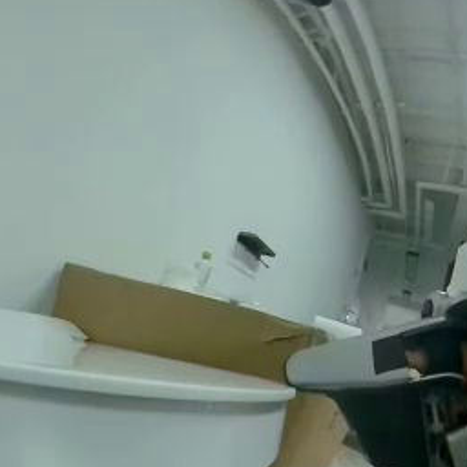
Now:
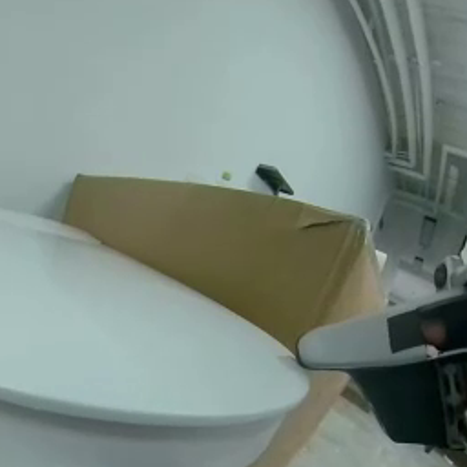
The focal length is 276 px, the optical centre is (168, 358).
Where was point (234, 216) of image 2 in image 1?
[204, 324]
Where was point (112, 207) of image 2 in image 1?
[96, 302]
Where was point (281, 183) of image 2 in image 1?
[262, 246]
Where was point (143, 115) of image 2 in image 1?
[124, 200]
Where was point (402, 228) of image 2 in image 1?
[387, 266]
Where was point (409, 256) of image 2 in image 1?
[397, 290]
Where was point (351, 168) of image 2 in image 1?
[329, 219]
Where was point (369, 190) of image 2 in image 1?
[348, 237]
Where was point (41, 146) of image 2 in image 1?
[28, 238]
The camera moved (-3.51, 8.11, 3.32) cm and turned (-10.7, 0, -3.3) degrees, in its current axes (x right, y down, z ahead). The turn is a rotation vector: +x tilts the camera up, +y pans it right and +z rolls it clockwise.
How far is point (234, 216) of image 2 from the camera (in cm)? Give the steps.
Match in image 1: (204, 324)
Lens distortion: too large to triangulate
Depth ≈ 37.0 cm
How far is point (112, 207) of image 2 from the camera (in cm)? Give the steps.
Match in image 1: (96, 302)
Lens distortion: too large to triangulate
Depth ≈ 57.8 cm
